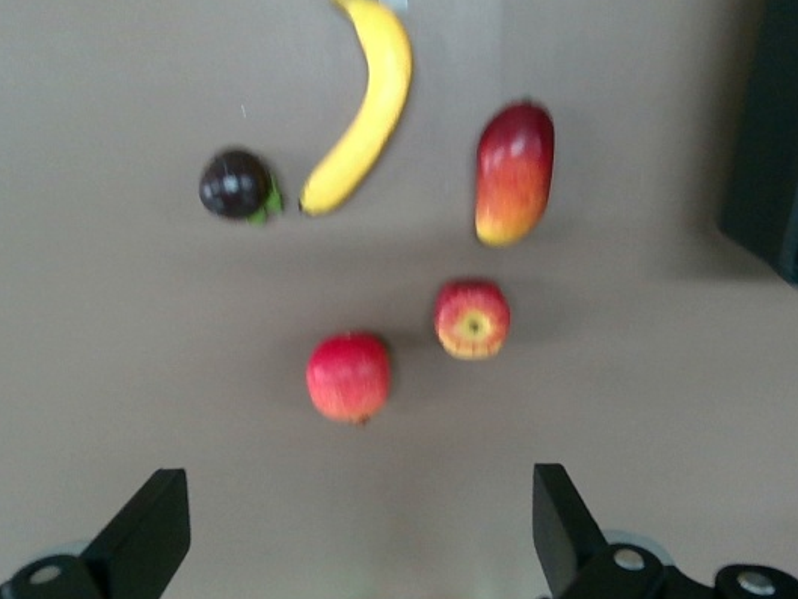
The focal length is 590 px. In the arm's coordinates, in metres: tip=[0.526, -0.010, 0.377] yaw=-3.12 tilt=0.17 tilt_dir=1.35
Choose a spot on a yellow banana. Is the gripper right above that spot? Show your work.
Yellow banana: at (338, 175)
Where the gripper would land: (406, 220)
Offset right in the picture ≈ -0.056 m
Offset up in the picture ≈ 0.045 m
Picture right, in the arm's axes = (cos(yaw), sin(yaw)) = (cos(-3.12), sin(-3.12)) = (-1.000, -0.022)
Picture up, in the arm's axes = (-sin(yaw), cos(yaw)) = (0.022, -1.000)
Move = offset right × picture right + offset up × picture up = -0.056 × (-1.000, -0.022) + 0.045 × (0.022, -1.000) = (0.057, -0.044) m
Target = tip + move = (0.526, -0.010) + (0.057, -0.044) = (0.583, -0.054) m
Length of the move = √(0.057² + (-0.044)²) = 0.072 m
Lined up (within 0.02 m)? 0.072 ≥ 0.02, so no
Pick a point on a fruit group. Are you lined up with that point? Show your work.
Fruit group: at (515, 150)
Where the gripper would land: (406, 220)
Offset right in the picture ≈ 0.088 m
Offset up in the picture ≈ 0.065 m
Picture right, in the arm's axes = (cos(yaw), sin(yaw)) = (cos(-3.12), sin(-3.12)) = (-1.000, -0.022)
Picture up, in the arm's axes = (-sin(yaw), cos(yaw)) = (0.022, -1.000)
Move = offset right × picture right + offset up × picture up = 0.088 × (-1.000, -0.022) + 0.065 × (0.022, -1.000) = (-0.087, -0.067) m
Target = tip + move = (0.526, -0.010) + (-0.087, -0.067) = (0.439, -0.077) m
Length of the move = √((-0.087)² + (-0.067)²) = 0.110 m
Lined up (within 0.02 m)? 0.110 ≥ 0.02, so no
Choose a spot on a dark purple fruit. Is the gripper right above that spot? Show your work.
Dark purple fruit: at (234, 187)
Where the gripper would land: (406, 220)
Offset right in the picture ≈ -0.139 m
Offset up in the picture ≈ 0.040 m
Picture right, in the arm's axes = (cos(yaw), sin(yaw)) = (cos(-3.12), sin(-3.12)) = (-1.000, -0.022)
Picture up, in the arm's axes = (-sin(yaw), cos(yaw)) = (0.022, -1.000)
Move = offset right × picture right + offset up × picture up = -0.139 × (-1.000, -0.022) + 0.040 × (0.022, -1.000) = (0.140, -0.037) m
Target = tip + move = (0.526, -0.010) + (0.140, -0.037) = (0.666, -0.047) m
Length of the move = √(0.140² + (-0.037)²) = 0.145 m
Lined up (within 0.02 m)? 0.145 ≥ 0.02, so no
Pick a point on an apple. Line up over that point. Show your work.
Apple: at (472, 313)
Where the gripper would land: (406, 220)
Offset right in the picture ≈ 0.056 m
Offset up in the picture ≈ -0.070 m
Picture right, in the arm's axes = (cos(yaw), sin(yaw)) = (cos(-3.12), sin(-3.12)) = (-1.000, -0.022)
Picture up, in the arm's axes = (-sin(yaw), cos(yaw)) = (0.022, -1.000)
Move = offset right × picture right + offset up × picture up = 0.056 × (-1.000, -0.022) + (-0.070) × (0.022, -1.000) = (-0.058, 0.069) m
Target = tip + move = (0.526, -0.010) + (-0.058, 0.069) = (0.468, 0.059) m
Length of the move = √((-0.058)² + 0.069²) = 0.090 m
Lined up before moving (within 0.02 m)? 0.090 ≥ 0.02, so no
